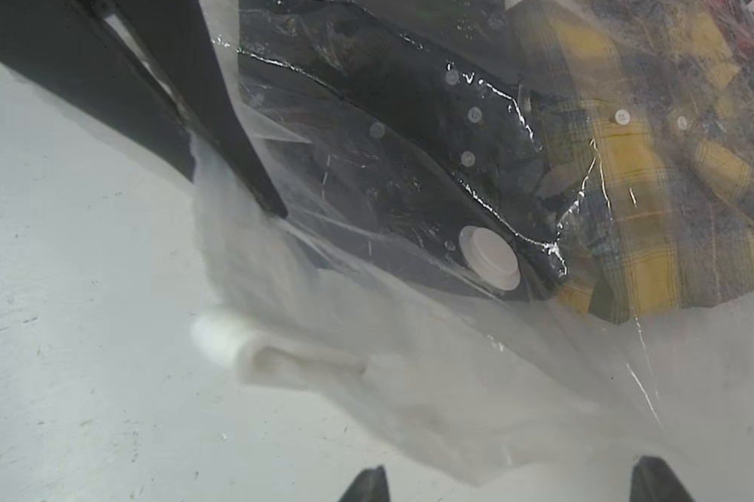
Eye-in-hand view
### Say how far the tool tip is from the folded plaid shirt at (679, 158).
roughly 37.4 cm

